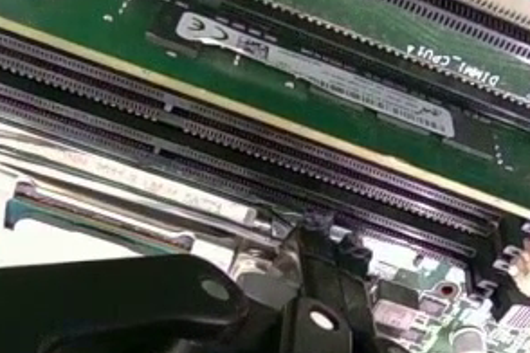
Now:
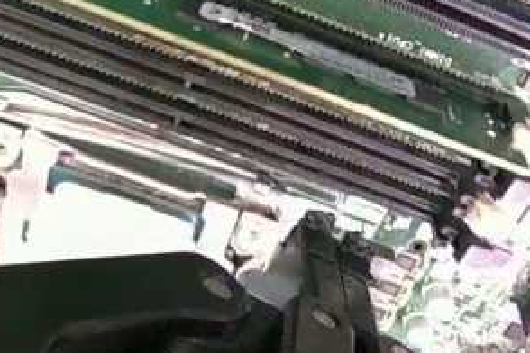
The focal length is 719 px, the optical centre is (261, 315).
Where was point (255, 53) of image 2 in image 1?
[249, 83]
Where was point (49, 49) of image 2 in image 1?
out of view
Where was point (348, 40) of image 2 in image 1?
[369, 57]
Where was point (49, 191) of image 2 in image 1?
[8, 227]
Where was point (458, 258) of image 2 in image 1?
[498, 315]
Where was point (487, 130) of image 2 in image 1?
out of view
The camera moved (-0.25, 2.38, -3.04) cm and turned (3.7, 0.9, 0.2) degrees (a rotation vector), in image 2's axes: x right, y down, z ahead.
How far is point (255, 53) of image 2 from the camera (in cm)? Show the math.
In image 1: (249, 83)
Lens distortion: small
With the camera's turn undone = (249, 83) rotated by (-3.7, -0.9, -0.2) degrees = (237, 133)
Shift in y = 133 - 53 = 80 px
Pixels from centre = 133 - 315 = -182 px
Depth = (focal length · move down - pixels from centre · move ahead) / shift = (719 · 2.38 - (-182) · (-3.04)) / 80 = (1711.22 - 553.28) / 80 = 1157.94 / 80 = 14.5 cm
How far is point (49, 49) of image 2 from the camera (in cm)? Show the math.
In image 1: out of view, so can't triangulate
Depth by eye ≈ 17.1 cm
